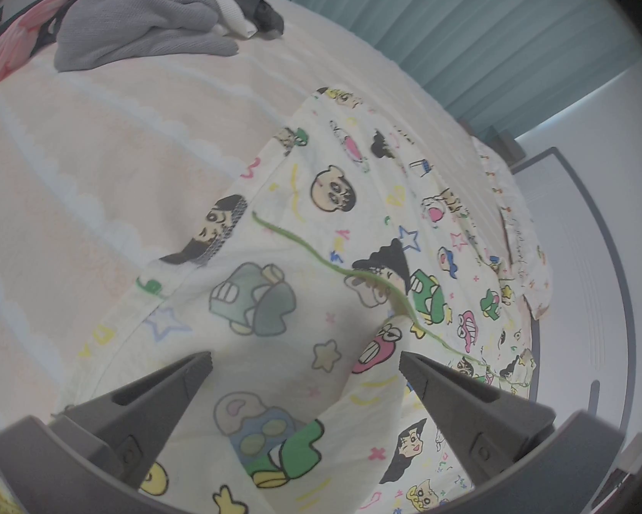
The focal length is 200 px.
the surface at [209, 433] range from camera = 7cm.
estimated depth of the surface at [194, 200] = 10cm.
the surface at [263, 358] to the surface at [209, 433] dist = 5cm.
viewer distance to the surface at [263, 358] = 9cm.
camera range to the surface at [247, 176] = 12cm.
the surface at [293, 286] → the surface at [234, 124] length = 13cm.
the surface at [293, 286] depth estimate = 11cm.
nearest to cam (the surface at [150, 307]|the surface at [234, 124]) = The surface at [150, 307].
